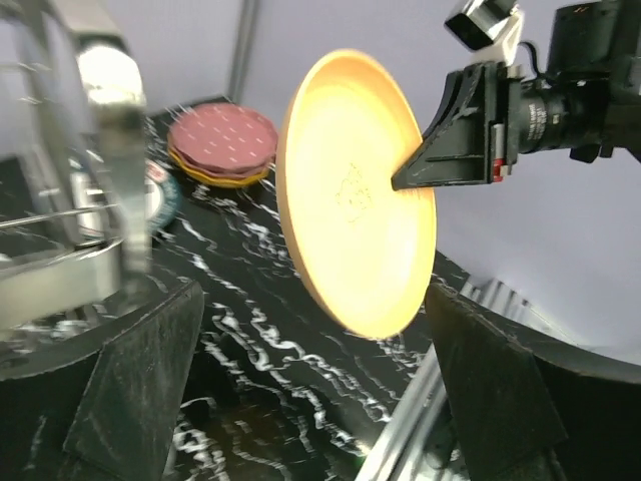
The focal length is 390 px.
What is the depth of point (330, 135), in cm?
28.8
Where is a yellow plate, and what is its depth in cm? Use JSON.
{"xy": [359, 237], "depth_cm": 31.4}
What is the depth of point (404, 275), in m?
0.352
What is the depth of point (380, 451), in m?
0.499
